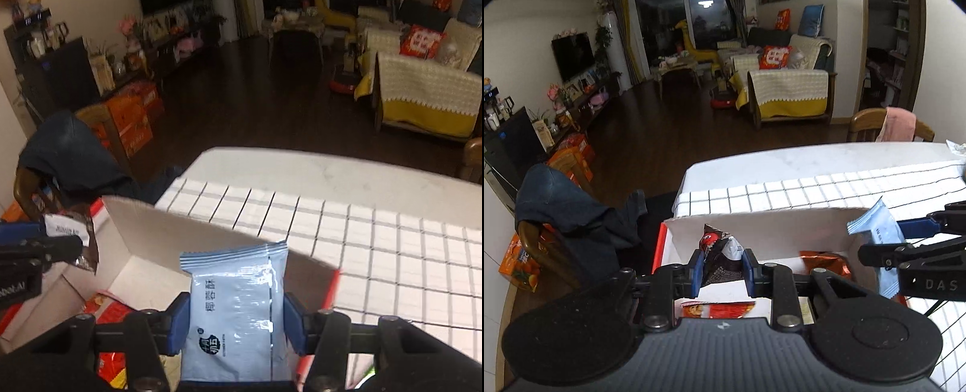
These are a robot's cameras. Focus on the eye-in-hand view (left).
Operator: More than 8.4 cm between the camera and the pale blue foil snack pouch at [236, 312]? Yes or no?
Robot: Yes
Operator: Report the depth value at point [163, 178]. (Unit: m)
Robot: Roughly 0.94 m
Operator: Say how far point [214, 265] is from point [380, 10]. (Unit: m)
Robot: Roughly 4.67 m
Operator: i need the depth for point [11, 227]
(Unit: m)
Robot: Roughly 0.16 m
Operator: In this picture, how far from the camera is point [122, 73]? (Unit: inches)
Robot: Roughly 94 in
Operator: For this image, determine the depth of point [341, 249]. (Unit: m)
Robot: Roughly 0.36 m
